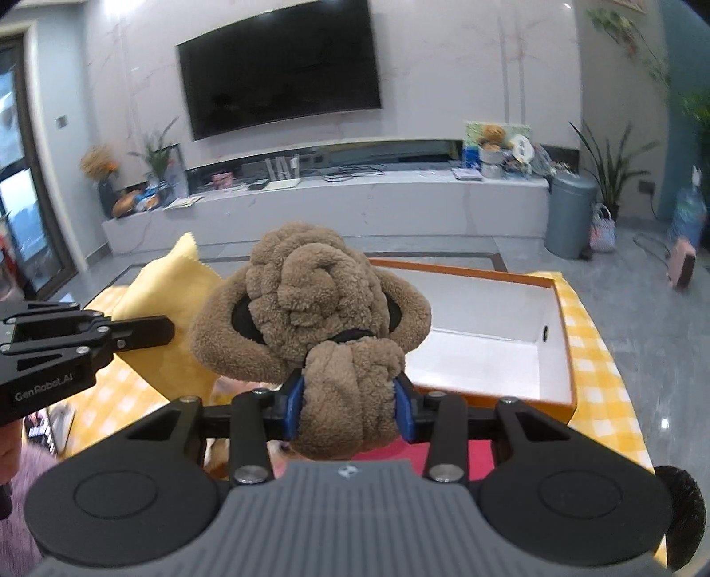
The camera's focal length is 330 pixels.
### How far away from the viewer does the brown plush toy @ (311, 302) sit?
0.13m

### How far away from the viewer does the long TV bench @ (355, 200) sit?
1.65m

### How far away from the viewer does the cloth @ (173, 289) sit?
0.20m

### How far away from the viewer does the orange box @ (488, 337) sit?
0.44m

### How far away from the viewer does the grey bin @ (570, 213) sit?
1.24m

### How far away from the viewer does pixel (546, 337) sit?
0.37m

### I'd like the distance from the camera to pixel (242, 208).
1.79m

### What depth would a depth sensor at the camera report for pixel (590, 211)?
1.20m

